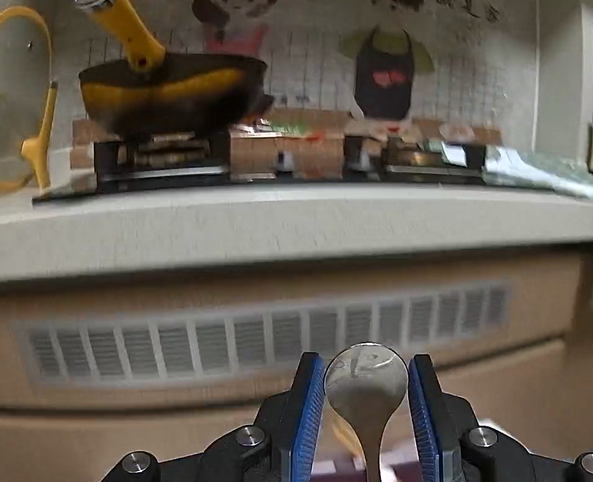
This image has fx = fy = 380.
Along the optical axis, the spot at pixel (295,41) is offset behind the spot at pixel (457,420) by 0.74 m.
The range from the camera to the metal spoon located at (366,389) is 0.13 m.
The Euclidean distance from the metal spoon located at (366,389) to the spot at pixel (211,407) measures 0.32 m.
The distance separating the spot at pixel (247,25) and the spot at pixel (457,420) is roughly 0.91 m.
